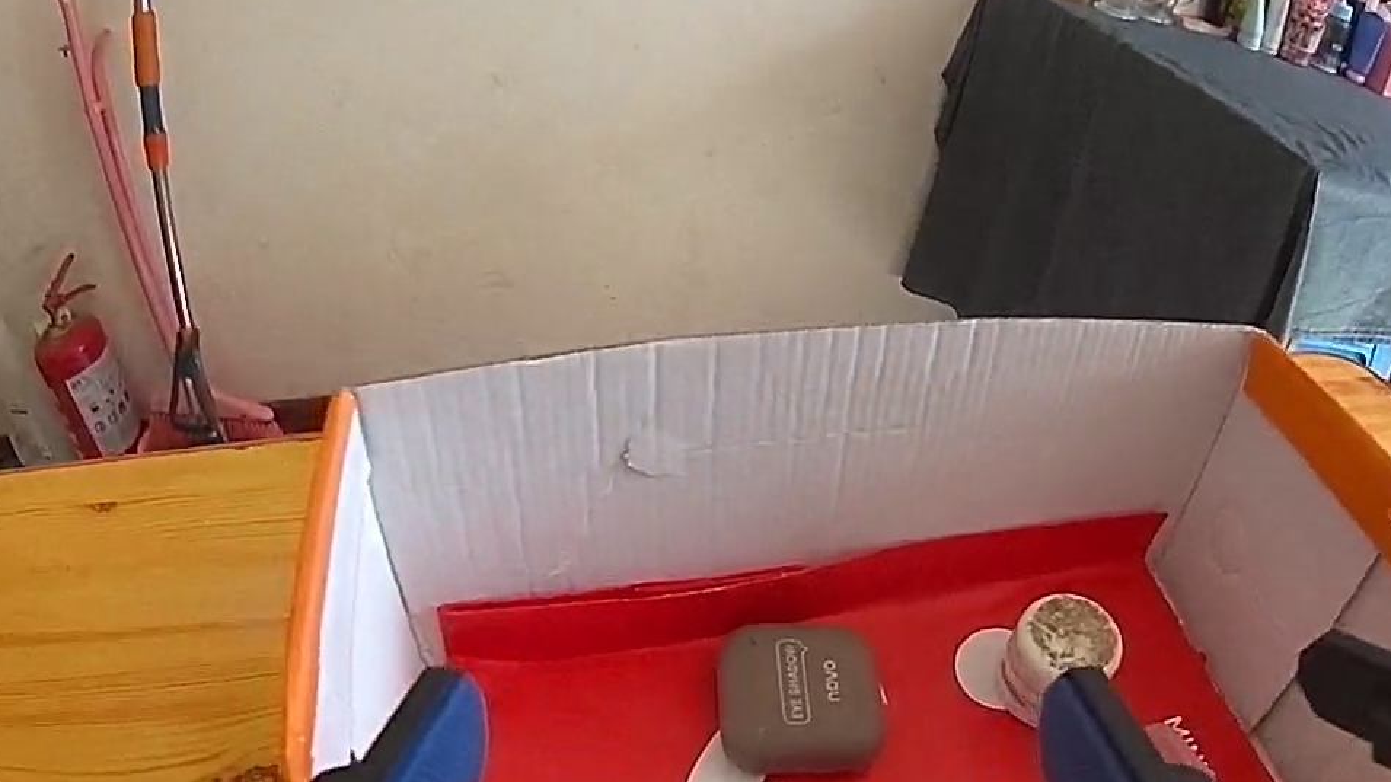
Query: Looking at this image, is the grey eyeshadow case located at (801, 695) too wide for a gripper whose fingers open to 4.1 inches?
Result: no
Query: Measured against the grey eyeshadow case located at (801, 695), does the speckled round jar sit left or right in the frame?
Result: right
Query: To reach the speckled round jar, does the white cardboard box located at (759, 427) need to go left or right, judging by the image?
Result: right
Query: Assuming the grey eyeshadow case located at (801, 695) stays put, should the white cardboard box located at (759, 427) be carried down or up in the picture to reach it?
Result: down
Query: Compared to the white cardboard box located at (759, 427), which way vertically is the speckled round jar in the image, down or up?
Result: down
